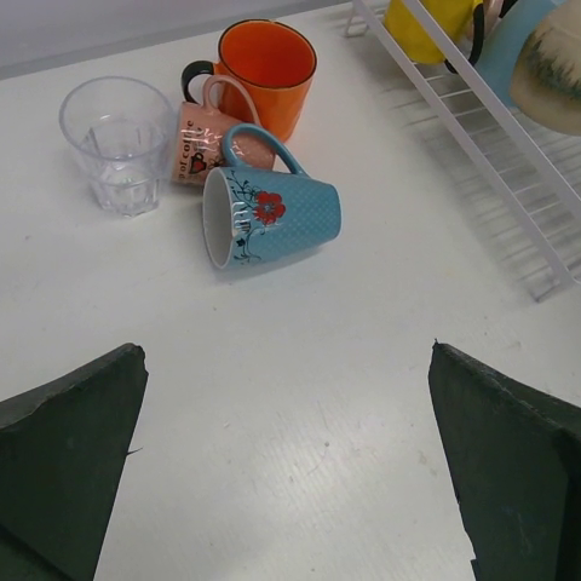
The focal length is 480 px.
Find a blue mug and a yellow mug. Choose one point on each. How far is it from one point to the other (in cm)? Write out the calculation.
Blue mug: at (262, 214), depth ≈ 36.1 cm
Yellow mug: at (459, 18), depth ≈ 46.8 cm
Difference in the image plane ≈ 28.7 cm
Depth difference = 46.8 - 36.1 = 10.7 cm
Total distance = √(difference in the image plane² + depth difference²) = √(28.7² + 10.7²) = 30.6 cm
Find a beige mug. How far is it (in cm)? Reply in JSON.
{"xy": [203, 127], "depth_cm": 39.5}
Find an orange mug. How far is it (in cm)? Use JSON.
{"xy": [262, 53], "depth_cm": 45.7}
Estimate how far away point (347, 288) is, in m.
0.438
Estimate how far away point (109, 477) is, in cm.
12.0
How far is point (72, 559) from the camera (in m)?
0.100
